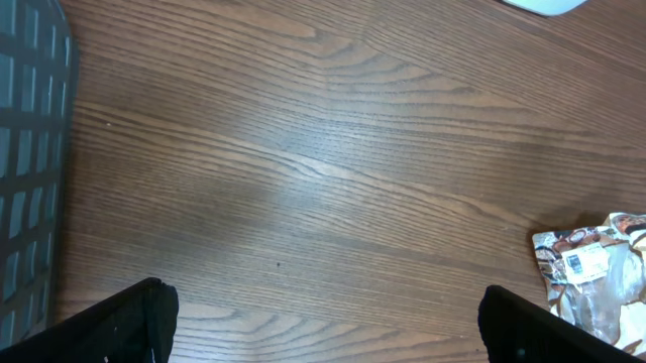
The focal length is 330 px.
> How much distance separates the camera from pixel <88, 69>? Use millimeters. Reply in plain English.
Depth: 275 millimeters.
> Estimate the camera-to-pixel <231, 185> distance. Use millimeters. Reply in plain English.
About 311 millimeters.
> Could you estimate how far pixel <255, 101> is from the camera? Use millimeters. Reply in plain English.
Roughly 309 millimeters.
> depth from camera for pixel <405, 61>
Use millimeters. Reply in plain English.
340 millimeters from the camera.
